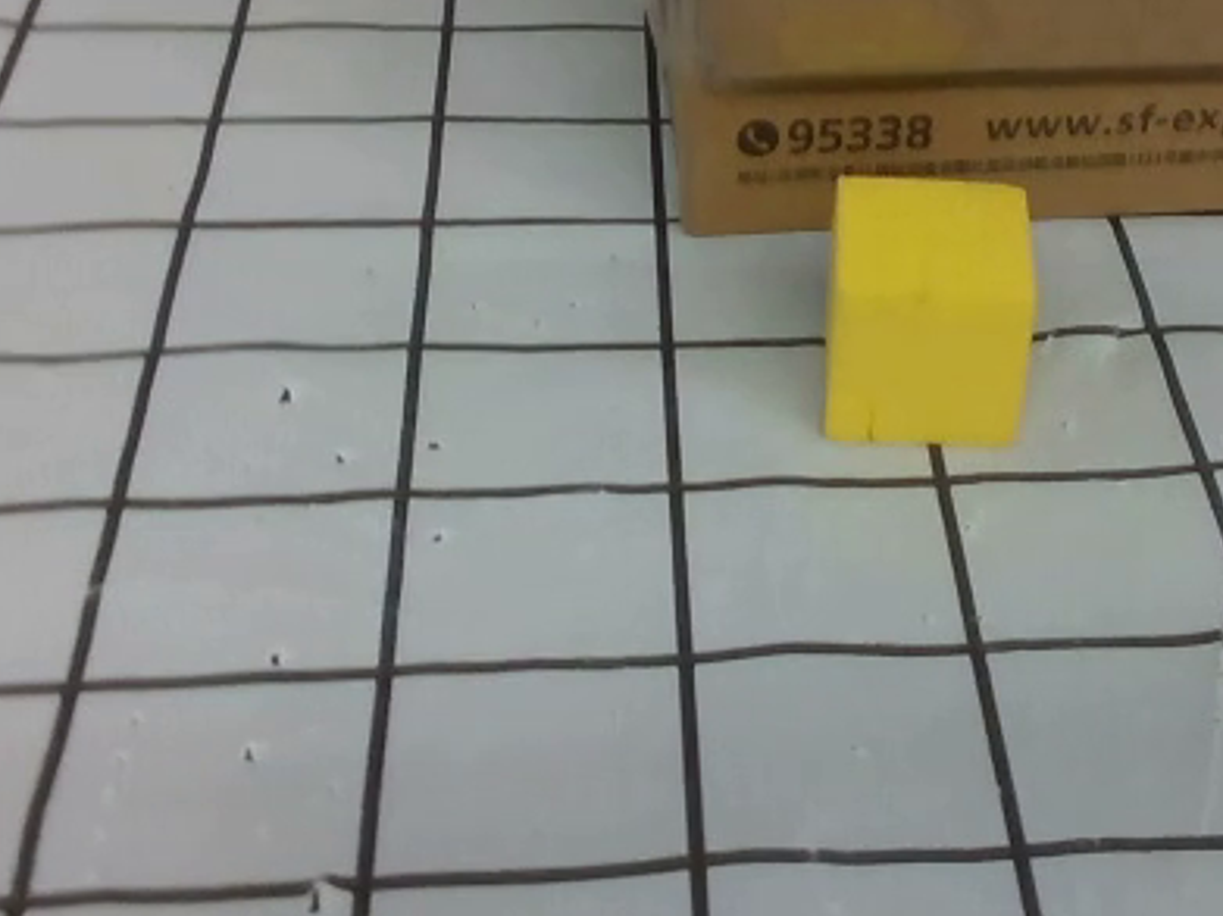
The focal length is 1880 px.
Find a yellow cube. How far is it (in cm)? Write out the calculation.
Pixel: (927, 304)
Edges: (927, 445), (937, 179)
Span in pixels = √((937 − 927)² + (445 − 179)²) = 266 px
True span ≈ 5.0 cm
Distance from the camera = focal length × true span ÷ span in pixels = 1880 × 5.0 ÷ 266 = 35.3 cm
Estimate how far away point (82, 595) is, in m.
0.321
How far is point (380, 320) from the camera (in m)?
0.377
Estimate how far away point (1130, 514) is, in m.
0.341
